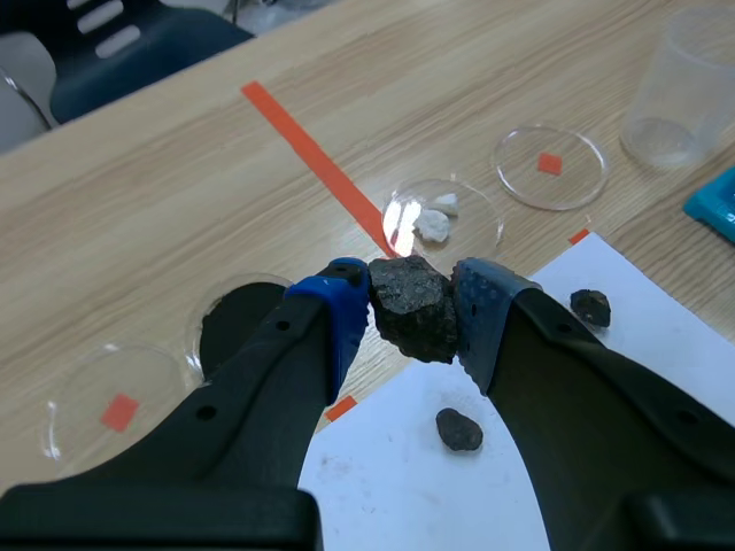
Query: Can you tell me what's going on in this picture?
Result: A gripper holds a dark, rough lump above a wooden table with white paper, clear round dishes and a few other small lumps on it.
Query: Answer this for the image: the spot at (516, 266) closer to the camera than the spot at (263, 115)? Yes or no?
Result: Yes.
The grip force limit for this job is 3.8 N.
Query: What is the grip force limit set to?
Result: 3.8 N
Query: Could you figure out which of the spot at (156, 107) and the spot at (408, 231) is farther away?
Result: spot at (156, 107)
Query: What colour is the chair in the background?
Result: The chair is dark blue.
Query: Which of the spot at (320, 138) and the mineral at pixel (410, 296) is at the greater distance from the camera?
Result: spot at (320, 138)
